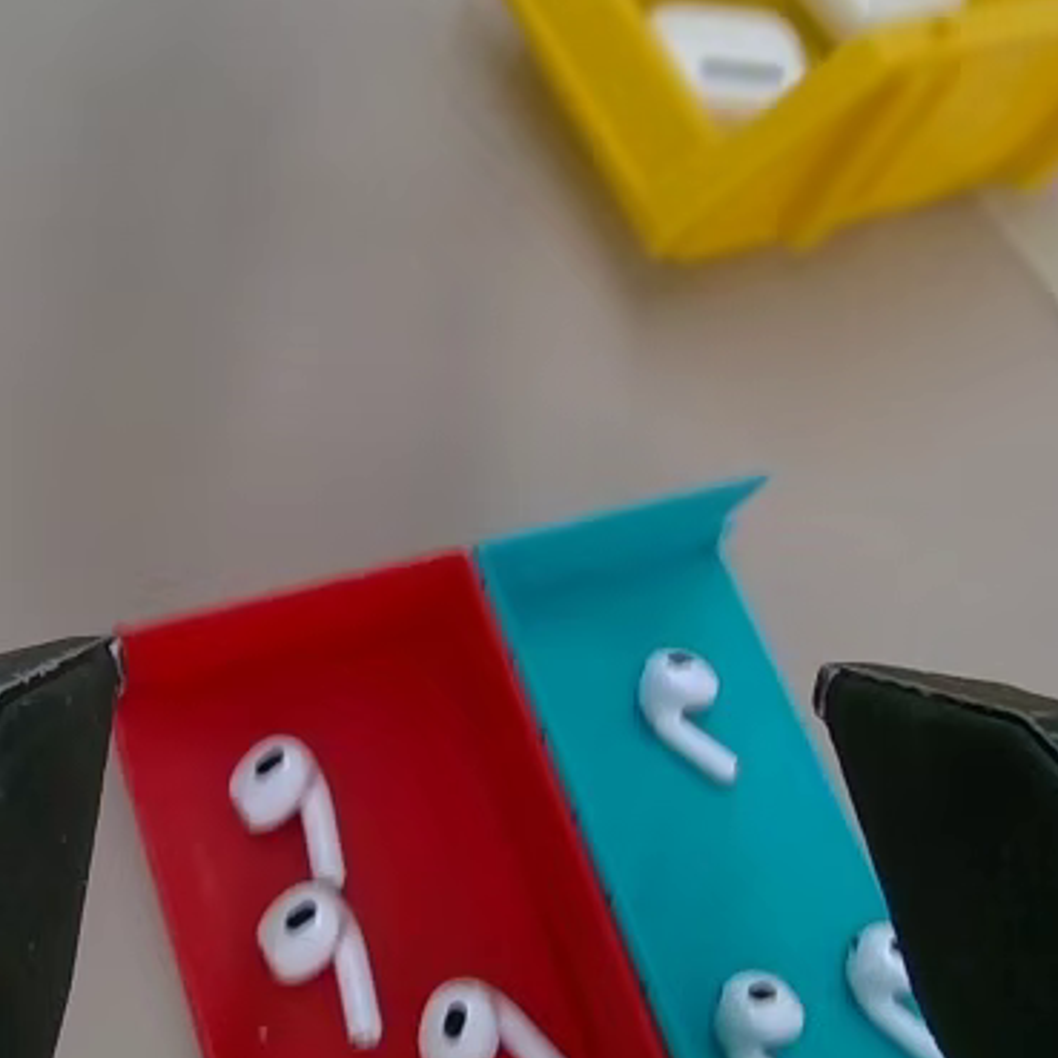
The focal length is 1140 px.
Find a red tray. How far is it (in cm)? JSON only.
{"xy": [382, 669], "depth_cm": 23.6}
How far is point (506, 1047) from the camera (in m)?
0.211
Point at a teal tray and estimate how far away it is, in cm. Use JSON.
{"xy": [629, 597], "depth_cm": 25.7}
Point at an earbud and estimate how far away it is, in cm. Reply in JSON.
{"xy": [758, 1013], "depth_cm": 21.7}
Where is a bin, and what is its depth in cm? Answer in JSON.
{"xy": [910, 113], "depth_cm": 26.2}
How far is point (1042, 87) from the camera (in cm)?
28.4
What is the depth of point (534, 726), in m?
0.215
